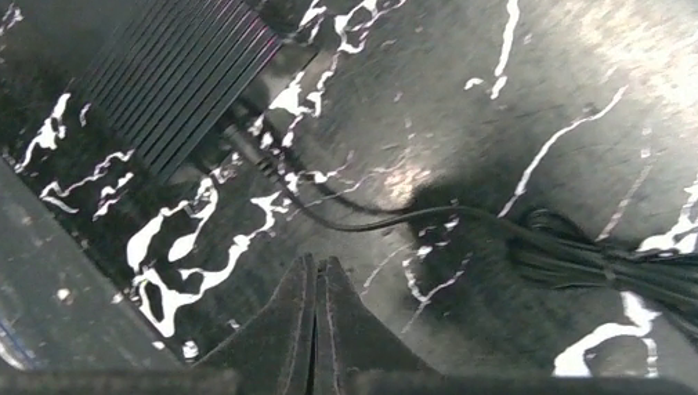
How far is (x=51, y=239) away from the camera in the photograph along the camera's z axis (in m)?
0.26

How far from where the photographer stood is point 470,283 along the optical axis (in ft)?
0.67

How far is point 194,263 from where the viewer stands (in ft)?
0.77

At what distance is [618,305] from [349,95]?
0.360ft

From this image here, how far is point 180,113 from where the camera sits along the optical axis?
0.23 meters

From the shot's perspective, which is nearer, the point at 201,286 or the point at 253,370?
the point at 253,370

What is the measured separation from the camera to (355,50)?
0.20 meters

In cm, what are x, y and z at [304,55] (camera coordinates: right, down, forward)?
(-1.6, -5.0, 21.0)

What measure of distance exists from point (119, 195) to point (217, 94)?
6.2 cm

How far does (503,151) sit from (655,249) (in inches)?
2.11

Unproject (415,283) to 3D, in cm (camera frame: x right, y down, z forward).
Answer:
(2.3, 3.0, 20.9)

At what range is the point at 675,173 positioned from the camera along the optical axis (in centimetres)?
17.9

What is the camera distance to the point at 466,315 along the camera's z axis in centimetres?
20.4

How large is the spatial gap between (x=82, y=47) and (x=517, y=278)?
0.19 metres

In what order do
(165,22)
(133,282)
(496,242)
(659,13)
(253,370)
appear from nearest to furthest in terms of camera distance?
(253,370)
(659,13)
(496,242)
(165,22)
(133,282)

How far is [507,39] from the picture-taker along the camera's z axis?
18.8 centimetres

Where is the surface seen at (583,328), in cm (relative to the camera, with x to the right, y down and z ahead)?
(7.4, 4.1, 19.3)

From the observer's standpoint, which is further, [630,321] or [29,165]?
[29,165]

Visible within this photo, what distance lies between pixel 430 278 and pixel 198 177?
0.10 m

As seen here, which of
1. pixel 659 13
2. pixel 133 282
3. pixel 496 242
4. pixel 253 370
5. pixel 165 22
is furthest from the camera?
pixel 133 282

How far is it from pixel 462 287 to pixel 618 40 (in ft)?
0.30

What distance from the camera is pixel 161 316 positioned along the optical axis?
244mm

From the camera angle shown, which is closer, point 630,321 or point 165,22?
point 630,321
